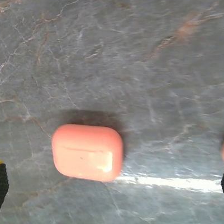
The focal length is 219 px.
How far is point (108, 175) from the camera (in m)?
0.172
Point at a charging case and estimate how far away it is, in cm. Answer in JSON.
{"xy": [87, 152], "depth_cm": 17.1}
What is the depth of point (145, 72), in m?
0.168
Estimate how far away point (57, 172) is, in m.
0.206
